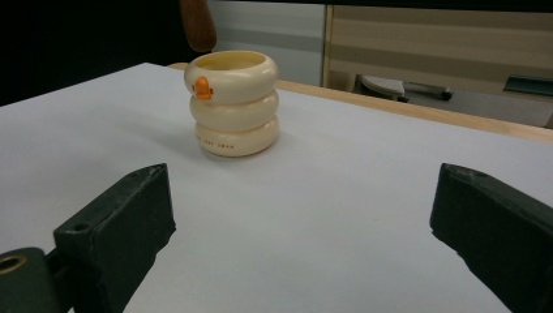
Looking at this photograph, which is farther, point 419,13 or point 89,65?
point 419,13

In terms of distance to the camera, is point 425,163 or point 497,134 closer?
point 425,163

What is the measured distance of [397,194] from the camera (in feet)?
0.876

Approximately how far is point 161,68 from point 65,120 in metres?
0.256

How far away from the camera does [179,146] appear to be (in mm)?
351

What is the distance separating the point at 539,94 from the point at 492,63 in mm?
212

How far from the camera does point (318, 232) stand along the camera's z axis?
233mm

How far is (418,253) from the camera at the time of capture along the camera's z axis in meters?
0.214

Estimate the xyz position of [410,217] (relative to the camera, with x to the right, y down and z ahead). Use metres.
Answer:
(0.116, 0.053, 0.244)

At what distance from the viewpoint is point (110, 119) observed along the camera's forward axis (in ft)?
1.381

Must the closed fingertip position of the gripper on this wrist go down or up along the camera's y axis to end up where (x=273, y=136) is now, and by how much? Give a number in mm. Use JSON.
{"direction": "up", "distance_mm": 30}

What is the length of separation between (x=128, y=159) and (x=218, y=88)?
14.7cm

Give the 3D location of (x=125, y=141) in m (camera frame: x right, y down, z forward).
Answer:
(-0.193, -0.019, 0.364)

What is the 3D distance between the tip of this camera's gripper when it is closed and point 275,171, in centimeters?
19.2

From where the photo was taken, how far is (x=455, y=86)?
1.261 m

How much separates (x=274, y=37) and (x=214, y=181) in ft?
4.751

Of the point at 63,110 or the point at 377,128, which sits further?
the point at 63,110

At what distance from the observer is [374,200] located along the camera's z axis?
0.263m

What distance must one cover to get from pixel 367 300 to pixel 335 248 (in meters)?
0.044

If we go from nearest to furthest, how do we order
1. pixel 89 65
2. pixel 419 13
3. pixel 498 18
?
1. pixel 89 65
2. pixel 498 18
3. pixel 419 13

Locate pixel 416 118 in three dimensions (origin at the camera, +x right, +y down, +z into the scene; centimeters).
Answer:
(19.8, -5.4, 39.8)

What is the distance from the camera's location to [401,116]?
40.2 centimetres

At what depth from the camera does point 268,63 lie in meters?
0.298

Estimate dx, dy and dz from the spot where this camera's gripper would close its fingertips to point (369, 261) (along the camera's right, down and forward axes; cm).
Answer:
(6.1, 7.1, 9.7)

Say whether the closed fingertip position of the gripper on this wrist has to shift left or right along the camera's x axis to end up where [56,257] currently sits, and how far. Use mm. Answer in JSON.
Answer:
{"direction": "left", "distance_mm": 54}

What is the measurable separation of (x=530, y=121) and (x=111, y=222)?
7.083ft

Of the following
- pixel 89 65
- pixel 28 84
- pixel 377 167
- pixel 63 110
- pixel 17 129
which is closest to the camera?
pixel 377 167
